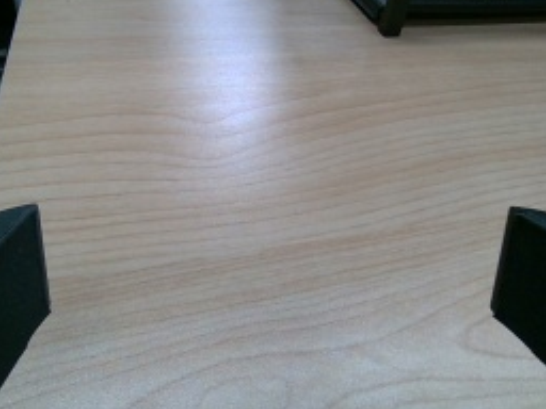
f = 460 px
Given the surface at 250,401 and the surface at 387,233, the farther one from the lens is the surface at 387,233.
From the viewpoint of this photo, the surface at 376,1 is 28.3 centimetres away.
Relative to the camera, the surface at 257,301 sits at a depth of 14.4 centimetres.
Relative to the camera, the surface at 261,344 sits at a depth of 13.4 centimetres.
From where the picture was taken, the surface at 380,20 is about 27.8 centimetres away.
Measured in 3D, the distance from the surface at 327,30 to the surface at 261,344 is 20.4 centimetres.
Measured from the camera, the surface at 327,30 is 27.5 centimetres away.
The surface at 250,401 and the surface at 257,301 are 3.0 centimetres apart.
